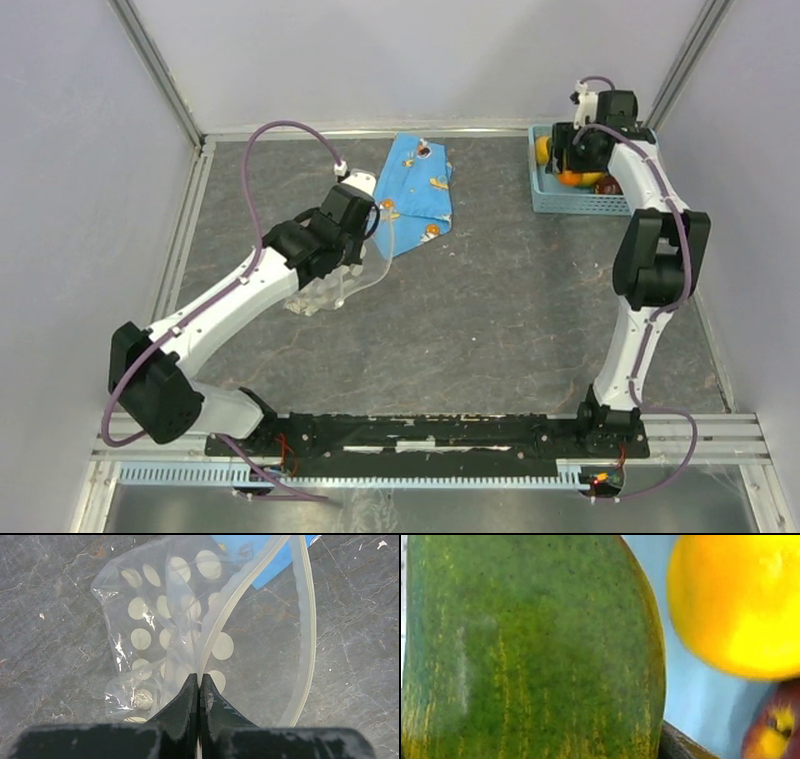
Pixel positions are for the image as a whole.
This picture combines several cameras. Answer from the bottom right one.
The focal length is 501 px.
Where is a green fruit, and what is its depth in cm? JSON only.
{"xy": [523, 637], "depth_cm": 9.7}
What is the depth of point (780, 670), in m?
0.19
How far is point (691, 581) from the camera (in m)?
0.19
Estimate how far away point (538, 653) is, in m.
0.10
